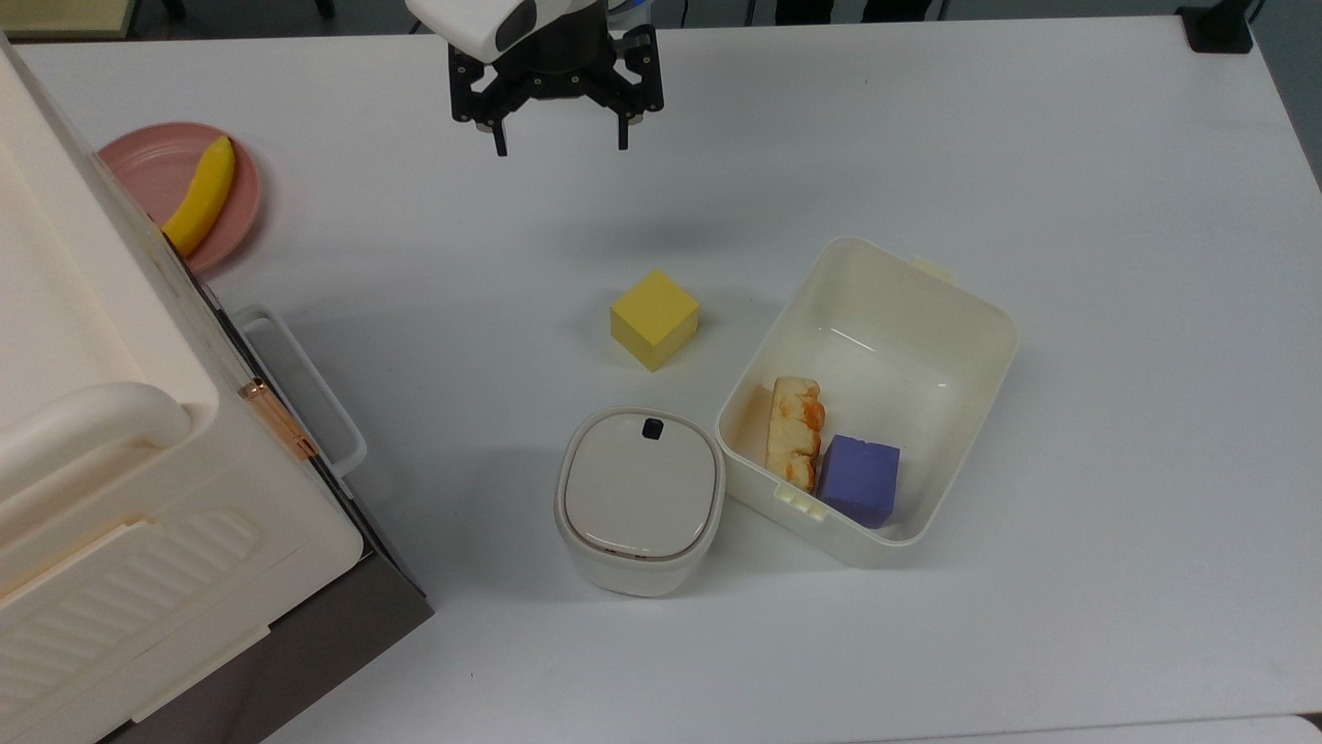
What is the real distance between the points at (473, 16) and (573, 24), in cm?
7.5
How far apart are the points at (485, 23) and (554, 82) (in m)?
0.14
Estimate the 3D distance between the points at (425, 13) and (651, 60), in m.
0.17
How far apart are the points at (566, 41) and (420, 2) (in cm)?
9.4
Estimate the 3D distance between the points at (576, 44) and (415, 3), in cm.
10.4
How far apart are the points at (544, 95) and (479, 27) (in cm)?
14.5
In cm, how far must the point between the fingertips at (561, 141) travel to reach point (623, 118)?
6.0
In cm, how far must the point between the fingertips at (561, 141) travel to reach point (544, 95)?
6.7
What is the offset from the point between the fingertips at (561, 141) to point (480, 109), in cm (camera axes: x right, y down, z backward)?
-5.2, -0.9, 5.3
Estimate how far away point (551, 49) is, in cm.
56.7
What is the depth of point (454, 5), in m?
0.50
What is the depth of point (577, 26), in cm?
55.8
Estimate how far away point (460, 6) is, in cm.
50.1
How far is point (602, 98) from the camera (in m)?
0.64
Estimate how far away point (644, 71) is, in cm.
62.9
